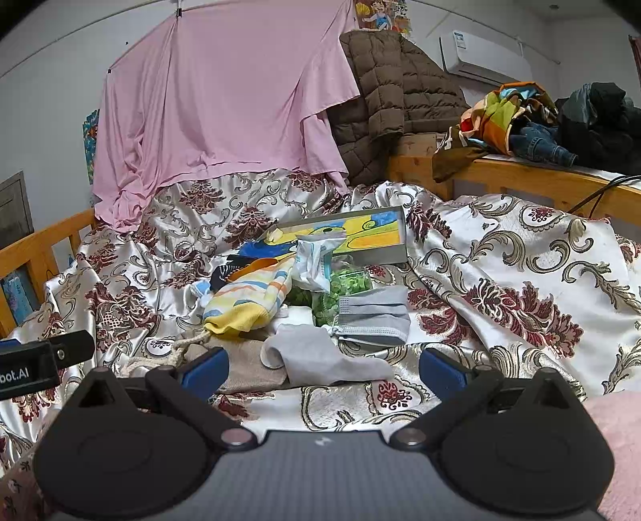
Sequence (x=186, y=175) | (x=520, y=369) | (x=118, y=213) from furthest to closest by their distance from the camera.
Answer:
(x=186, y=175) → (x=118, y=213) → (x=520, y=369)

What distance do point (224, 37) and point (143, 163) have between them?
71.4cm

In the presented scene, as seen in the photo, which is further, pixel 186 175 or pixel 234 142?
pixel 234 142

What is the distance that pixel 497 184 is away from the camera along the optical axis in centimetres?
55.0

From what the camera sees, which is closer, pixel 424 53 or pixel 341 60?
pixel 341 60

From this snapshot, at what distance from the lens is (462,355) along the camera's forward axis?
27.2cm

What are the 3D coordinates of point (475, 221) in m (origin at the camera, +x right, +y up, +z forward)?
(0.267, 0.102, 0.470)

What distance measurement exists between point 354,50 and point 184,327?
107.3 centimetres

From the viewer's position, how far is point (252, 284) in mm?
380

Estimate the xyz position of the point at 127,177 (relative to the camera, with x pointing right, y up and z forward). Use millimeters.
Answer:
(-874, 451, 1052)

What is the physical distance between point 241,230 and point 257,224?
4.7 cm

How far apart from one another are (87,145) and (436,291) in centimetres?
159.7

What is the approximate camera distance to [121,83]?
0.928m

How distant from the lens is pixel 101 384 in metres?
0.067

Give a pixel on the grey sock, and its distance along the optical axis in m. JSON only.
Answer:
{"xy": [321, 355], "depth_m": 0.265}

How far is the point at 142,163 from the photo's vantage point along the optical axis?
1.055m

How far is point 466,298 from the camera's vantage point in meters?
0.390

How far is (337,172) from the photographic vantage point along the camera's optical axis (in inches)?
39.63
